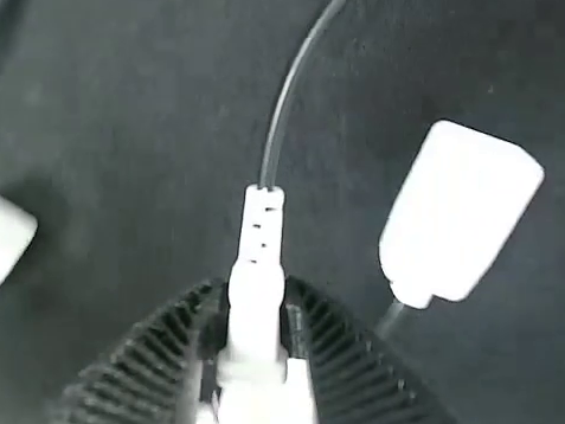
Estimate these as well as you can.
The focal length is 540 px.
depth check: the white outlet socket at (461, 213) vs the white two-prong plug at (258, 239), which is farther

the white outlet socket

What's the range from the camera to the point at (29, 347)? Roughly is fine. Say it as you would aloud.

twenty-two centimetres

Which of the point at (155, 338) and the point at (268, 200) is at the front, depth-wise?

the point at (155, 338)

Along the viewing direction, how far away is the point at (217, 101)? Roughly is fine. Say it as you would aloud.

seventeen centimetres

the depth at the point at (82, 20)? Roughly is fine. Say it as you would aloud.

seventeen centimetres

what is distance of the point at (171, 124) to the camera
Roughly is fine. Say it as you would aloud.

eighteen centimetres

Depth reading at the point at (515, 66)? Roughly is fine. Say it as you would aloud.

sixteen centimetres

